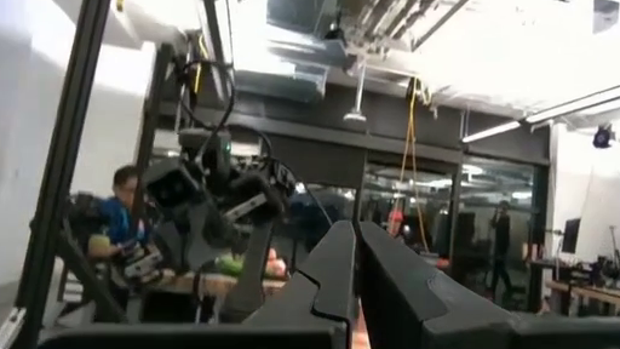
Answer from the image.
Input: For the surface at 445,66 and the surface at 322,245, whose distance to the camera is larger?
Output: the surface at 445,66
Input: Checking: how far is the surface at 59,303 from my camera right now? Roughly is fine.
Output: 1.8 m
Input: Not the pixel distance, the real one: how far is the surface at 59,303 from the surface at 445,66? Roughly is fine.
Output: 3.6 m
